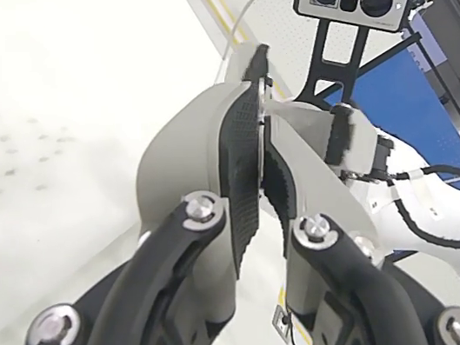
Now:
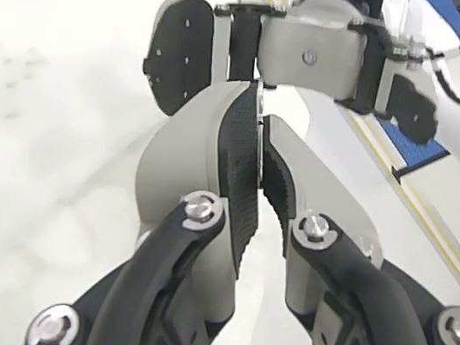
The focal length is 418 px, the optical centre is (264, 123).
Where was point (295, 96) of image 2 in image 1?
hidden
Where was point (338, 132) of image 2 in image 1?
hidden
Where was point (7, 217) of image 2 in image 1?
[28, 283]
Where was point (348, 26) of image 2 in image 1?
moved
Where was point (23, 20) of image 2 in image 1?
[55, 99]
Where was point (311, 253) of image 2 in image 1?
on the gripper
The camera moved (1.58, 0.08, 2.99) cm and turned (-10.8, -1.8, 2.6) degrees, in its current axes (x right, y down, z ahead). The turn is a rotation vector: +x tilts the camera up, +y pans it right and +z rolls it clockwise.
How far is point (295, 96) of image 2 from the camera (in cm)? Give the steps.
Same point in image 1: hidden, so can't triangulate
Depth by eye: about 72.0 cm
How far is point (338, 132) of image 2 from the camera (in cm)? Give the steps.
Same point in image 1: hidden, so can't triangulate
Depth by eye: about 316.3 cm
